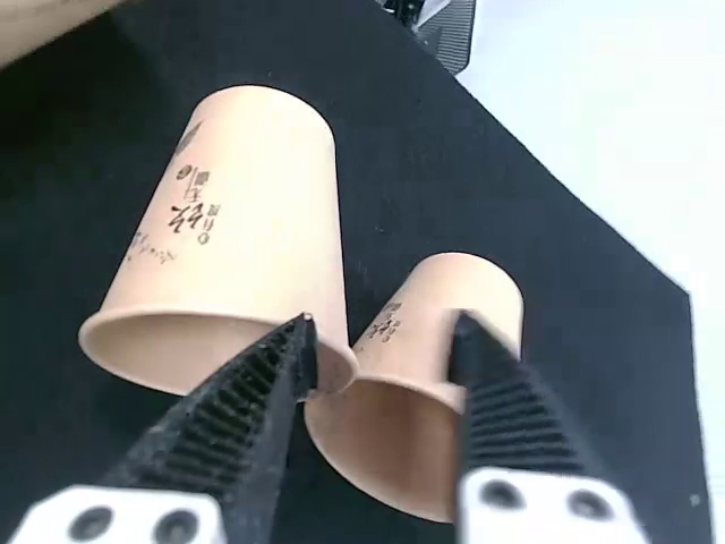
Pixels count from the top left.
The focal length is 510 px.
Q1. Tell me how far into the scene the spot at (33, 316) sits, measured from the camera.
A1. about 6.0 inches

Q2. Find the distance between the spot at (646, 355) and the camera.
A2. about 15.0 inches

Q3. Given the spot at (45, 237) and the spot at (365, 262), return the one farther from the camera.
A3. the spot at (365, 262)

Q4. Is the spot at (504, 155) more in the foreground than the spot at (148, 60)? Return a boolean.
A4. false

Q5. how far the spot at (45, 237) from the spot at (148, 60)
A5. about 3.2 inches

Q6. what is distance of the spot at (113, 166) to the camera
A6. about 7.0 inches

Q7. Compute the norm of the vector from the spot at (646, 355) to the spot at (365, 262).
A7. about 10.4 inches

